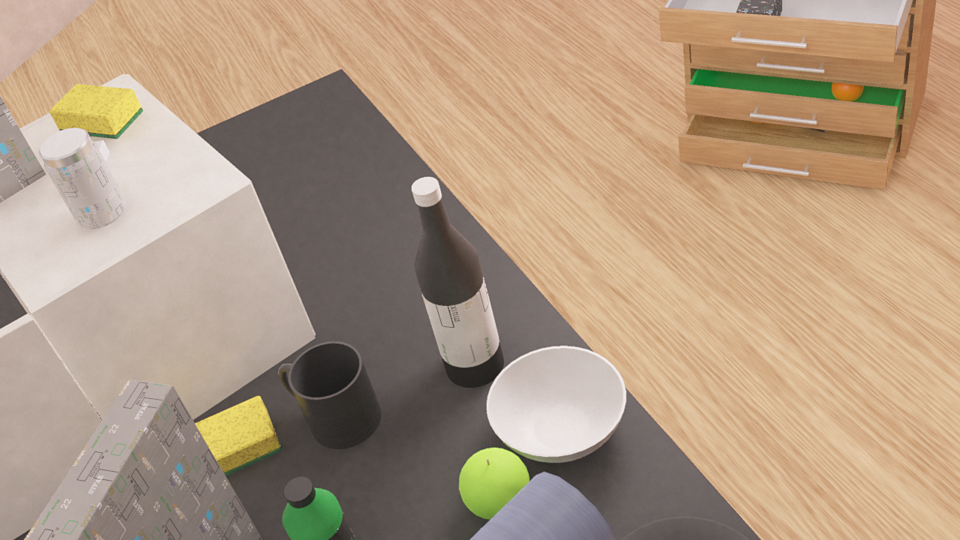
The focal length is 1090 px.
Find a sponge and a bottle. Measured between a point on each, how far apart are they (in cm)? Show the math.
Sponge: at (240, 435), depth ≈ 133.7 cm
Bottle: at (454, 294), depth ≈ 125.6 cm
Offset in the image plane ≈ 31.7 cm
Depth offset = 133.7 − 125.6 = 8.1 cm
Distance = √(offset in the image plane² + depth offset²) = √(31.7² + 8.1²) = 32.7 cm
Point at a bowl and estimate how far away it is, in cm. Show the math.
Pixel: (556, 403)
Opposite edges: (487, 404), (625, 404)
Size in pixels = 625 − 487 = 138 px
Physical size ≈ 16.1 cm
Distance = focal length × physical size ÷ size in pixels = 1090 × 16.1 ÷ 138 = 127.2 cm
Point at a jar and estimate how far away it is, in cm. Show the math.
Pixel: (82, 178)
Opposite edges: (57, 132), (107, 224)
Size in pixels = √((107 − 57)² + (224 − 132)²) = 105 px
Physical size ≈ 11.8 cm
Distance = focal length × physical size ÷ size in pixels = 1090 × 11.8 ÷ 105 = 122.5 cm
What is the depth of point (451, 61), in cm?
344.4
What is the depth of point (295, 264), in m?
1.60
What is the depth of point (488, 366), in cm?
135.4
